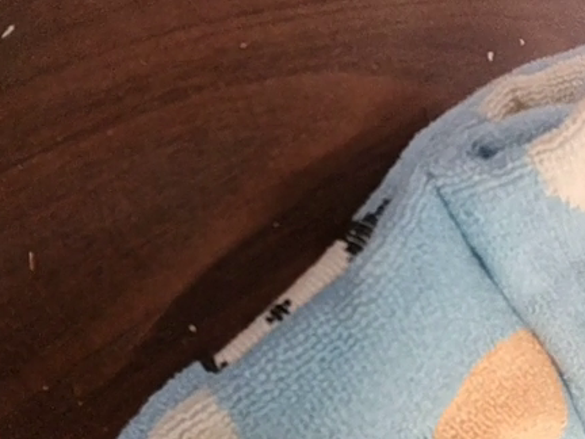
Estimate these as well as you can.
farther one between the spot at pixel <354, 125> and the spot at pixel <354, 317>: the spot at pixel <354, 125>
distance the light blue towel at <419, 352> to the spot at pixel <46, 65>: 9.4 cm
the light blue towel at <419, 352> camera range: 8.6 cm
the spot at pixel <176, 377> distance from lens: 7.8 cm
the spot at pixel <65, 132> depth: 7.9 cm
